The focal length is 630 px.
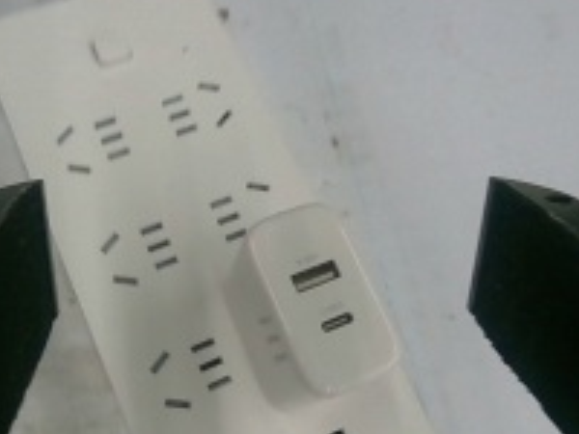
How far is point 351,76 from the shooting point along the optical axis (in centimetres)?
28.0

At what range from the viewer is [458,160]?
0.903ft

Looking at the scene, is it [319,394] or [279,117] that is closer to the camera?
[319,394]

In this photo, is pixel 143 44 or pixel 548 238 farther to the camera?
pixel 143 44

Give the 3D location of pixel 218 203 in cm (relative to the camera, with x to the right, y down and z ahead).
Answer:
(-2.4, -0.4, 21.2)

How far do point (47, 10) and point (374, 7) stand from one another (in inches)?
5.73

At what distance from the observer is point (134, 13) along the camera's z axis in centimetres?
23.3

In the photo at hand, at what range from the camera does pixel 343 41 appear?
286 mm

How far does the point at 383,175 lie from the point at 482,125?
5.3 centimetres

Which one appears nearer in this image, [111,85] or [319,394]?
[319,394]

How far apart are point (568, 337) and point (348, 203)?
0.539 ft

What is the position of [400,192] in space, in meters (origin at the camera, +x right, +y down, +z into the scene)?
(0.044, -0.010, 0.264)

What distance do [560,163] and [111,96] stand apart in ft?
0.625

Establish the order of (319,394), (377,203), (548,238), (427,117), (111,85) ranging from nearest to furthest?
(548,238) → (319,394) → (111,85) → (377,203) → (427,117)

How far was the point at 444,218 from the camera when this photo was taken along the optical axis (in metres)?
0.263

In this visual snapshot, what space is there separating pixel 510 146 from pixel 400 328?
98mm

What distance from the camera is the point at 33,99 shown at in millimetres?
212

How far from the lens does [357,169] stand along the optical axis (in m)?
0.263

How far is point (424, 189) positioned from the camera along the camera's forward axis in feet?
0.874

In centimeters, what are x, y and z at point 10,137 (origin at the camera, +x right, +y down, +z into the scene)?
(-10.9, -3.1, 23.6)

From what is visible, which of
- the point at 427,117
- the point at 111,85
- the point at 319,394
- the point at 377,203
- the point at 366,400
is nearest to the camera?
the point at 319,394

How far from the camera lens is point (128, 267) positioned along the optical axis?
0.198 metres

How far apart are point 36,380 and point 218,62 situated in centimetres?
13.1
